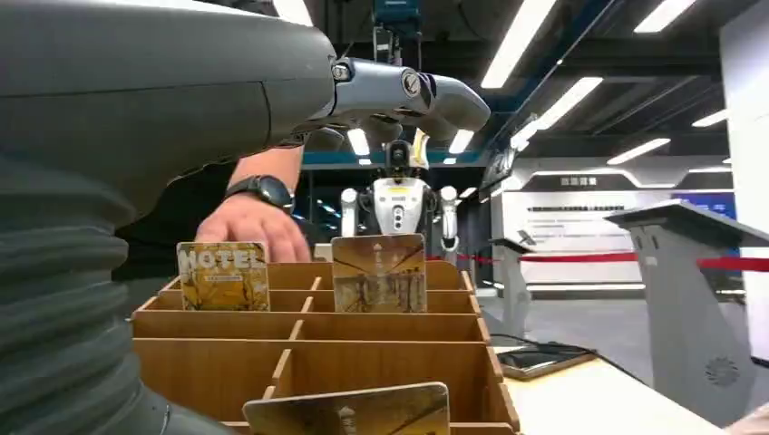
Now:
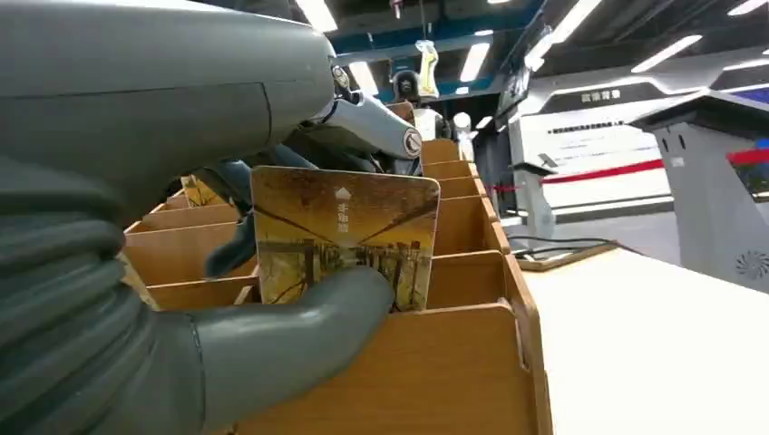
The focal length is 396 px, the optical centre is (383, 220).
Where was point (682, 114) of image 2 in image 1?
[655, 218]
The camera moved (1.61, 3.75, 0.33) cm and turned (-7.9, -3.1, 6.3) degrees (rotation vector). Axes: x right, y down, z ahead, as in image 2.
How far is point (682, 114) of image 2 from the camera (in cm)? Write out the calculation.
Same point in image 1: (655, 218)
Lens distortion: small
With the camera's turn undone = (655, 218) rotated by (7.9, 3.1, -6.3) degrees = (687, 129)
Parallax in y = 129 − 114 = 15 px
Pixels from centre = 129 − 220 = -91 px
Depth = (focal length × move down − pixels from centre × move ahead) / parallax = (396 × 3.75 − (-91) × 0.33) / 15 = (1485 − (-30.03)) / 15 = 1515.03 / 15 = 101.0 cm
